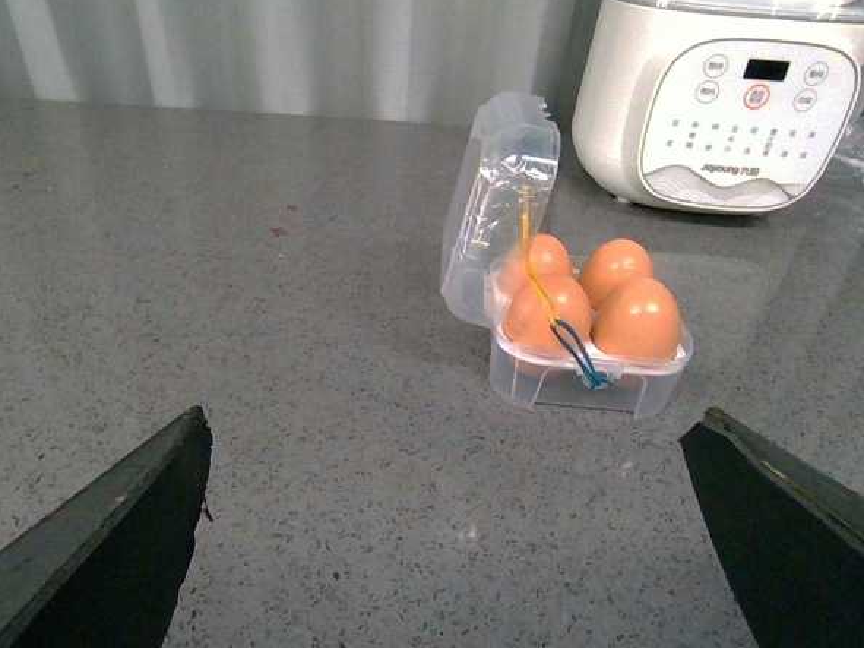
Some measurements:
Q1. How far should the end effector advance along its axis to be level with the egg at pixel (638,325) (mm)?
A1. Roughly 156 mm ahead of the tips.

Q2. Left or right: where is the egg at pixel (638,325) relative to the jaws?
A2. Hmm, right.

